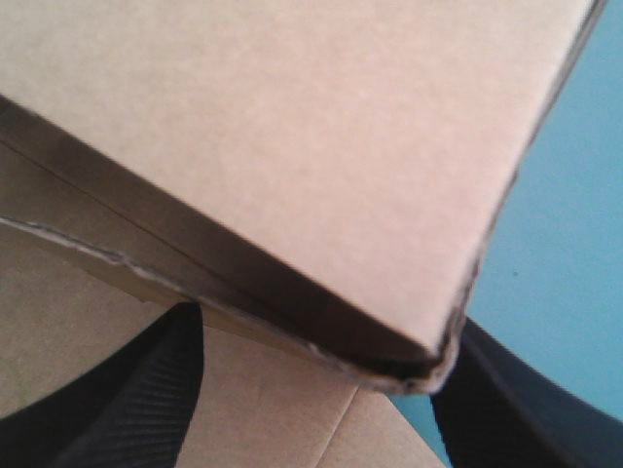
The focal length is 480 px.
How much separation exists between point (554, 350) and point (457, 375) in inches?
6.60

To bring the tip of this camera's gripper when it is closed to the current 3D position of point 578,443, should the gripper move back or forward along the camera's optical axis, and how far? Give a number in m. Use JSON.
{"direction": "back", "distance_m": 0.056}

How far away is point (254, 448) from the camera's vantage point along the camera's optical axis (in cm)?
23.6

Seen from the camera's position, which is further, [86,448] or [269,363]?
[269,363]

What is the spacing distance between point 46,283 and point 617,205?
1.030 feet

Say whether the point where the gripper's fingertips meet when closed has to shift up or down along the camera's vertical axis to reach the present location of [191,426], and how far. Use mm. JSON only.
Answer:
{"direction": "down", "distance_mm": 75}

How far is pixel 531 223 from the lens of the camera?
0.851 ft

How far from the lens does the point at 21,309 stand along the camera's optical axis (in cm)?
26.7

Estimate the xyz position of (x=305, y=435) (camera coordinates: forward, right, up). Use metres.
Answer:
(0.236, -0.003, -0.109)

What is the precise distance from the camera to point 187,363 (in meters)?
0.108

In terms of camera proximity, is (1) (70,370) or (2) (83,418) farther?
(1) (70,370)

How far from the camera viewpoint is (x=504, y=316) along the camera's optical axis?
0.808 ft

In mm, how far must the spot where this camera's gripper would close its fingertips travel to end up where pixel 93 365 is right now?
182

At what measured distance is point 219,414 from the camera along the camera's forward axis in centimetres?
24.2

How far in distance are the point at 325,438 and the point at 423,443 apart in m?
0.047

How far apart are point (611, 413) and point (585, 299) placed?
5.4 cm

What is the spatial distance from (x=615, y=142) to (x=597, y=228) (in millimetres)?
52

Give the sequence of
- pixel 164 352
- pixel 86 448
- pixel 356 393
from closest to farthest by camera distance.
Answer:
pixel 86 448
pixel 164 352
pixel 356 393

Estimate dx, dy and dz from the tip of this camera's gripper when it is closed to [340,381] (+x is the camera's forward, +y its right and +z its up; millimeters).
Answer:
(120, 14, -53)

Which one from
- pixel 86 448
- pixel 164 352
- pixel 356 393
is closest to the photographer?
pixel 86 448

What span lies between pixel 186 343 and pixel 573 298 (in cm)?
21.3

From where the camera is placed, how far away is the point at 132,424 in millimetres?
79

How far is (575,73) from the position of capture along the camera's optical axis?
282mm

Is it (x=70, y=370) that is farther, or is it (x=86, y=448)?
(x=70, y=370)

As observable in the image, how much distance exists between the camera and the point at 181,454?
0.238m

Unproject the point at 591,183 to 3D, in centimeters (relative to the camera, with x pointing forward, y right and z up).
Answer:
(26.3, 15.2, 1.5)

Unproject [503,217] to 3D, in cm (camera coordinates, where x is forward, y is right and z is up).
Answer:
(26.2, 10.5, -0.4)
